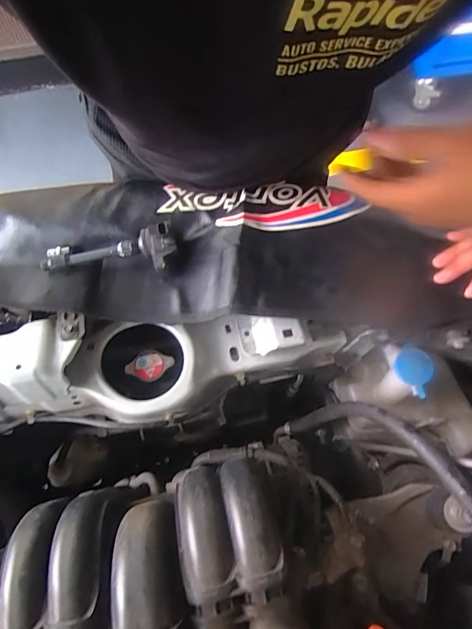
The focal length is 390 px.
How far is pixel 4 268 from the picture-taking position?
518mm

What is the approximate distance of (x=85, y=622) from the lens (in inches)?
13.10

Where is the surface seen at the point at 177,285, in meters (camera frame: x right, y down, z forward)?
(-0.077, -0.038, 0.510)

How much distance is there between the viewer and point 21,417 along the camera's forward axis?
1.621 ft

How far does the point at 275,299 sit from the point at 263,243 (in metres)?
0.076

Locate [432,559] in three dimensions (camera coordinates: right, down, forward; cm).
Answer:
(24.6, 30.7, 50.4)

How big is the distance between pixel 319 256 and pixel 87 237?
30.3 centimetres

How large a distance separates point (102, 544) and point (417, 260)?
455 mm

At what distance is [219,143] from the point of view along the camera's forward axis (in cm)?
36.4

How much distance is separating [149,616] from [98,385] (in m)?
0.246

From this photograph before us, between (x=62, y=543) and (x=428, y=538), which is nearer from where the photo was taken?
(x=62, y=543)

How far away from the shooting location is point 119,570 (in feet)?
1.144

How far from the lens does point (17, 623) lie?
0.326 m

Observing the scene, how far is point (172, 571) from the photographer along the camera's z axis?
356 millimetres

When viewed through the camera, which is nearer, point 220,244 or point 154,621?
point 154,621

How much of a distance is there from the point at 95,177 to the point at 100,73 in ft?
6.180

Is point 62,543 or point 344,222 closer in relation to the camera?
point 62,543

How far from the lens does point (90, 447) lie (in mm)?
622

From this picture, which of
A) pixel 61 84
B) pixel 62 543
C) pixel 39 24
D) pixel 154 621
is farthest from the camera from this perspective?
pixel 61 84

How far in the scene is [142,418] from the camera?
478 mm

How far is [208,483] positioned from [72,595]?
148 mm

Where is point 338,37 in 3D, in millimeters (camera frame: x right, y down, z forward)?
(59, -161, 232)

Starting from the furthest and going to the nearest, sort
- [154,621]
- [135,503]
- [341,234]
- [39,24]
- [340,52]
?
[341,234], [135,503], [154,621], [340,52], [39,24]
